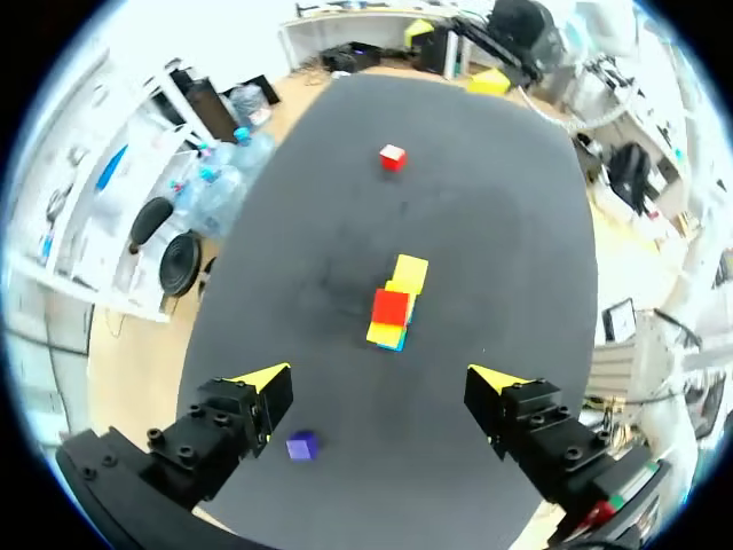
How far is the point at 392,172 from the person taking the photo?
15.22 inches

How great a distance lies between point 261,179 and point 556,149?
66.9 cm

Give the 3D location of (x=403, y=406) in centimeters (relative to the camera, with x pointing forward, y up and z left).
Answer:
(28.5, -16.6, -3.4)

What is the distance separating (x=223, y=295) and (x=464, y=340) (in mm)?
379

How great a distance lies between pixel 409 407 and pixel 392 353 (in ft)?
0.255

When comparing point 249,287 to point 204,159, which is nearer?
point 249,287

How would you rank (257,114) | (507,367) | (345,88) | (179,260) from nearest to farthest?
(507,367) → (345,88) → (179,260) → (257,114)

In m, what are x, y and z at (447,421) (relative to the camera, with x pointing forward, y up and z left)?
(0.274, -0.189, -0.093)

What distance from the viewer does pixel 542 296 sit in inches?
12.23

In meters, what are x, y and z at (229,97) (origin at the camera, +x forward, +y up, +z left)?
(1.184, 1.396, 1.135)

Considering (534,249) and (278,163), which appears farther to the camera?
(278,163)

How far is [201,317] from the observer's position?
0.334 meters

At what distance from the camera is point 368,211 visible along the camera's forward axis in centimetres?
36.7

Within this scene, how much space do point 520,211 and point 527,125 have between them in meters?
0.303

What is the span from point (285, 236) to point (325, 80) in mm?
2233

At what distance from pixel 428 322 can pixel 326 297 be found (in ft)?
0.474

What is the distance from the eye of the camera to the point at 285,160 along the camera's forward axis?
41.5cm

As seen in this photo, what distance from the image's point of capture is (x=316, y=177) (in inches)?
15.56

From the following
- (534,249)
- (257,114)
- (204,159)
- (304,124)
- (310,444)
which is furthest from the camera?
(257,114)

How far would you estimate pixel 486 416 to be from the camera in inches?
3.07

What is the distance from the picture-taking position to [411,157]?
0.395 m

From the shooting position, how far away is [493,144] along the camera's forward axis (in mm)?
399

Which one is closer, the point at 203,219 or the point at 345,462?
the point at 345,462
